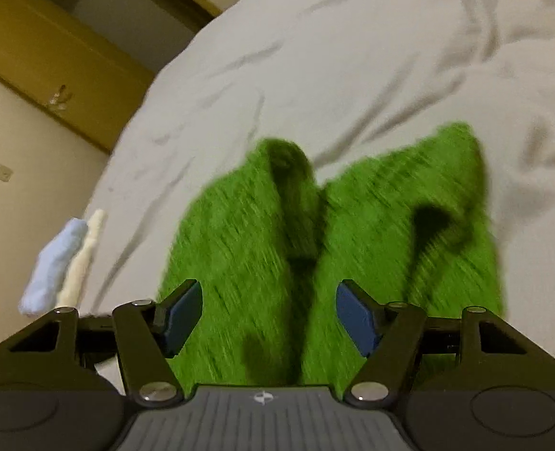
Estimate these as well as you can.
Question: the depth at point (462, 66)?
Answer: 239 millimetres

Question: distance from camera to point (119, 182)?
Answer: 816 millimetres

Question: Does point (166, 42) lie beyond 4000 millimetres of the camera?
Answer: no

